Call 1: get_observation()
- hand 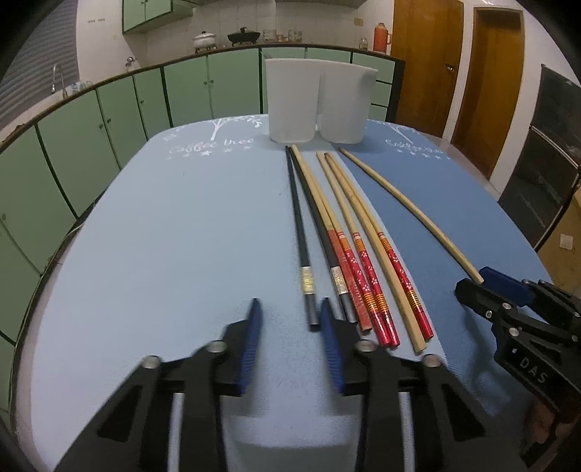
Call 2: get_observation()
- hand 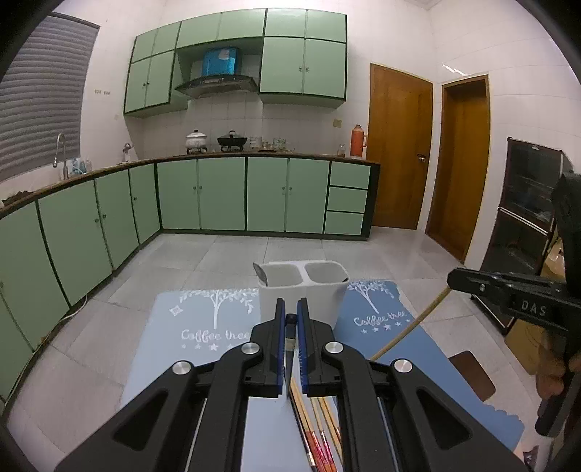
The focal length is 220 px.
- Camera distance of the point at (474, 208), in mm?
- 1750 mm.
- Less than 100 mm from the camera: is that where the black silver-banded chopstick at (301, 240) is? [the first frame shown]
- Nope.
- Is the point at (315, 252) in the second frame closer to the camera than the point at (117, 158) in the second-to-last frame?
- Nope.
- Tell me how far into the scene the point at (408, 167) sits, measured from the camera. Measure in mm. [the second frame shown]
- 2351 mm.
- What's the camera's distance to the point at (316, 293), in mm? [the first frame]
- 135 mm.
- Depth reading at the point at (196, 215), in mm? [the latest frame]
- 2029 mm.
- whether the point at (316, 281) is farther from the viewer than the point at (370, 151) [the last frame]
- Nope.
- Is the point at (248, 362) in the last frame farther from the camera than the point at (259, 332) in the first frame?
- Nope.
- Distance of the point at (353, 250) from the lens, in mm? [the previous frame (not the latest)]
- 160 mm.
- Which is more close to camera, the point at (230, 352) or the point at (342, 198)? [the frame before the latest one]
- The point at (230, 352).
